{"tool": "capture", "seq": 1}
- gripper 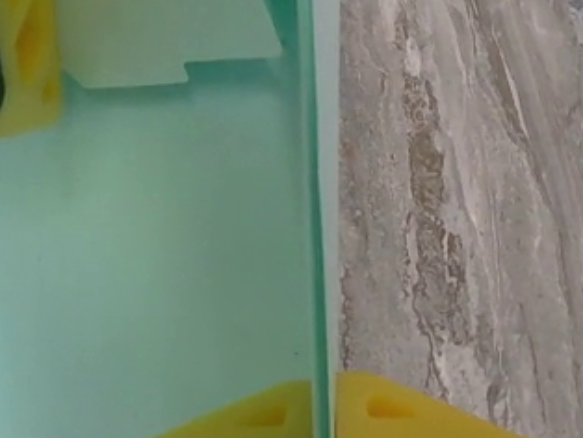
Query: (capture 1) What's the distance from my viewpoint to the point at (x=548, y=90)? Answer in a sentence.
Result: Along the camera's viewing axis, the point at (x=548, y=90) is 0.415 m out.
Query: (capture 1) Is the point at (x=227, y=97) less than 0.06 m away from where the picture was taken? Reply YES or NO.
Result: NO
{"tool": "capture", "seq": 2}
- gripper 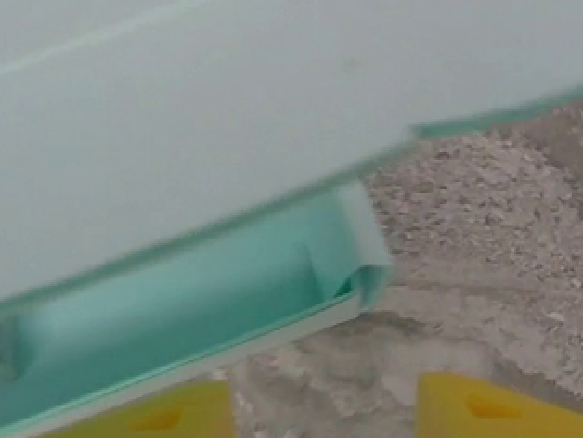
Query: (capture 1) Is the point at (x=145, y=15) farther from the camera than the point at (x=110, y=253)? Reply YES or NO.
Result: NO
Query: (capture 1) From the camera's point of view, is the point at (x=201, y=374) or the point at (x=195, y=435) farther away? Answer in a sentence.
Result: When the point at (x=195, y=435) and the point at (x=201, y=374) are compared by camera distance, the farther is the point at (x=201, y=374).
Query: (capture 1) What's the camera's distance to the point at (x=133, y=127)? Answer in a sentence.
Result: The point at (x=133, y=127) is at a depth of 0.129 m.
